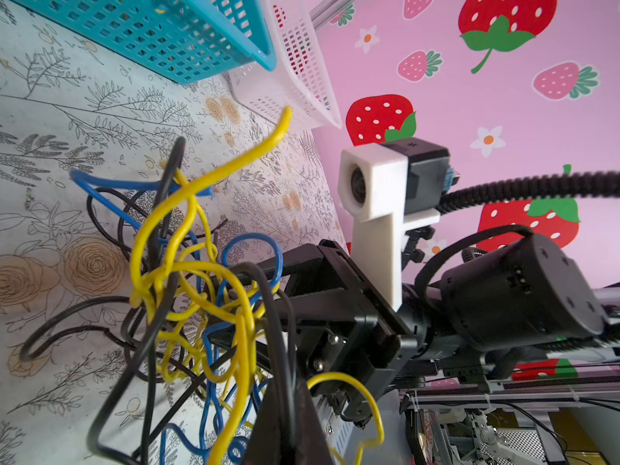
The point at (x=583, y=213) is how far from the camera?
=> 23.0 inches
Need depth of the point at (x=110, y=439) from the camera.
=> 5.6 inches
The point at (x=207, y=202) is less than 7.2 inches from camera, true? (yes/no)
=> no
I'd like the distance from the camera to the point at (x=293, y=409).
=> 2.6 inches
The point at (x=596, y=47) and the point at (x=161, y=132): which is further from the camera?
=> the point at (x=596, y=47)
